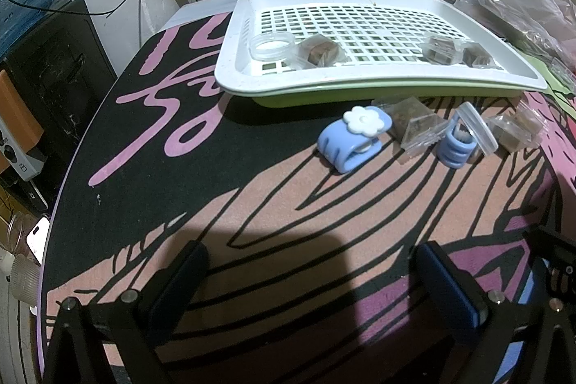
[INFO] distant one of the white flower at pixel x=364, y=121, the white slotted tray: the white slotted tray
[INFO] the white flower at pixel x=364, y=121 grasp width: 0.9 in
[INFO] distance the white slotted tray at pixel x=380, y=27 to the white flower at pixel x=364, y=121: 7.4 in
